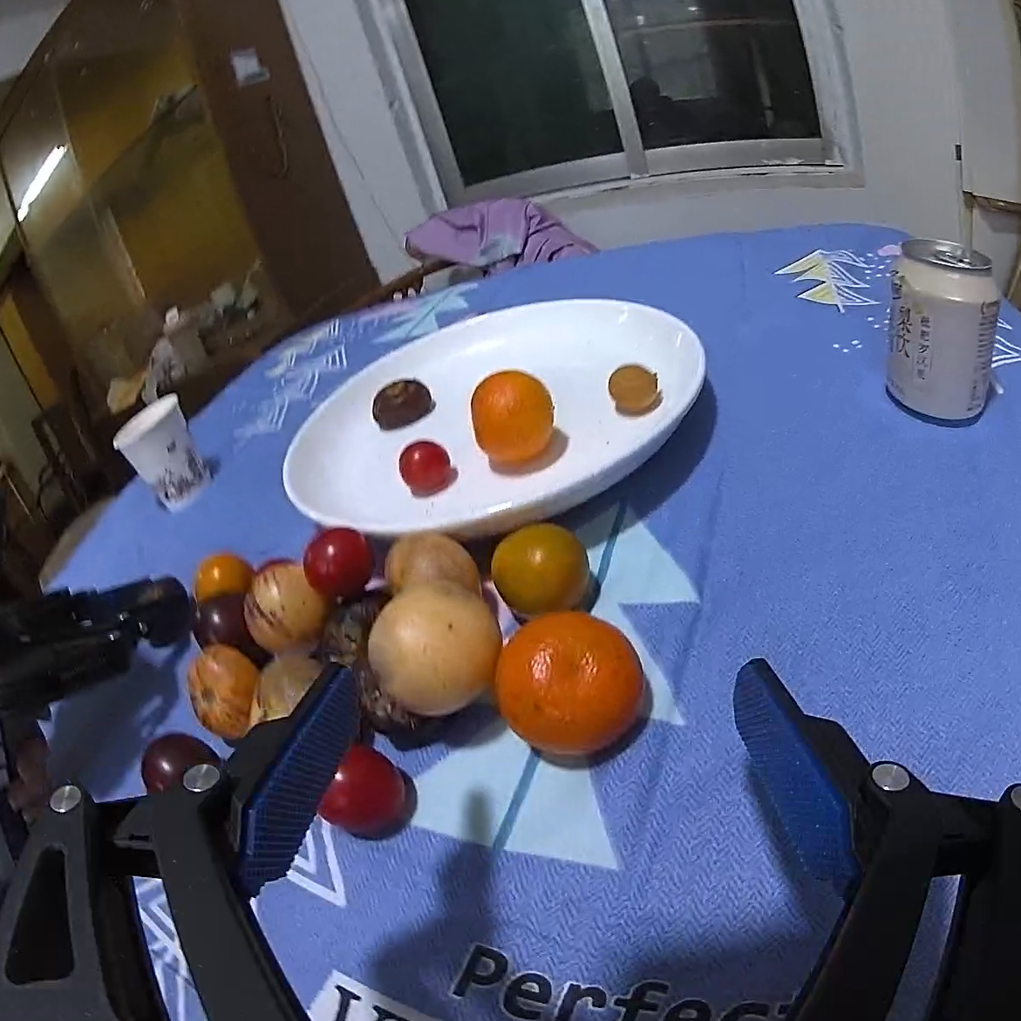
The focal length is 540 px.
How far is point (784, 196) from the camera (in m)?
1.05
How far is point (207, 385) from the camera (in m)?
1.14
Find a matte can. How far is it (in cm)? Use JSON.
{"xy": [941, 330], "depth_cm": 20.0}
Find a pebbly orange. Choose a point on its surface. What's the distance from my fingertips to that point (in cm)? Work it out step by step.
Where the fingertips would meet: pixel (553, 671), depth: about 12.9 cm
Pebbly orange: pixel (568, 682), depth: about 14.7 cm
Ahead = object depth - fingertip depth = 14.7 - 12.9 = 1.8 cm
Right of the fingertips: about 0.4 cm
Down from the fingertips: about 0.8 cm
Straight-line distance = sqrt(ahead^2 + right^2 + down^2) = sqrt(1.8^2 + 0.4^2 + 0.8^2) = 2.0 cm
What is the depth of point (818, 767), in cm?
7.3
